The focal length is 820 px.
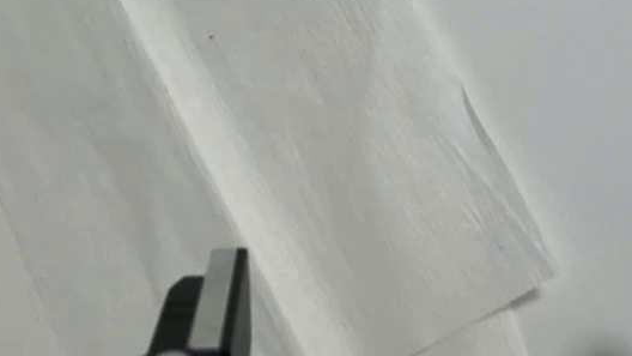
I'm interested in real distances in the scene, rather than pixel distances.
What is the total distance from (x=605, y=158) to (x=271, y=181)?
0.088 meters

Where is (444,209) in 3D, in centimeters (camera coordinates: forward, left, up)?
(20.8, -3.3, -0.8)

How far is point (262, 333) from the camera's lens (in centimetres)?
23.0

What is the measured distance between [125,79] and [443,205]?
0.354ft

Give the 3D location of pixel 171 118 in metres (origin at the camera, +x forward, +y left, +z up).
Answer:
(0.244, 0.043, 0.018)

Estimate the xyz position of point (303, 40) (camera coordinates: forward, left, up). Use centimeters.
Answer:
(22.5, 0.3, 3.8)

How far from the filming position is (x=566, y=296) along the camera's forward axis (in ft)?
0.646

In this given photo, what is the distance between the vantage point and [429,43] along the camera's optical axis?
0.210 meters

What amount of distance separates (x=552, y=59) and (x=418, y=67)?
0.109 feet

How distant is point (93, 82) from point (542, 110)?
5.47 inches

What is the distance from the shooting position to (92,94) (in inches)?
10.14

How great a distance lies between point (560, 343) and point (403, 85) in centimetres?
7.5

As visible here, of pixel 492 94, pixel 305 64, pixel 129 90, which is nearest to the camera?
pixel 492 94

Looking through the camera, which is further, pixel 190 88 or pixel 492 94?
pixel 190 88

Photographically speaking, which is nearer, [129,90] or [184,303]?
[184,303]

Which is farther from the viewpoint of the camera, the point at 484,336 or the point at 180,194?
the point at 180,194

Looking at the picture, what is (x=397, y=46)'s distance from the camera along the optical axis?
0.213 m

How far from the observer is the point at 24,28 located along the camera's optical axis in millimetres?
271

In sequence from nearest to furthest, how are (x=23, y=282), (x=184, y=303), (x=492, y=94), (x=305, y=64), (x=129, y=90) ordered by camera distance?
(x=184, y=303) → (x=492, y=94) → (x=305, y=64) → (x=129, y=90) → (x=23, y=282)

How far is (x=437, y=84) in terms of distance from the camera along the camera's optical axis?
20.9 cm

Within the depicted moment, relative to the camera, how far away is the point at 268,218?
0.229 m

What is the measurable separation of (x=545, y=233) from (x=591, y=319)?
0.074 feet

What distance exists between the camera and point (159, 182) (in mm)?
246
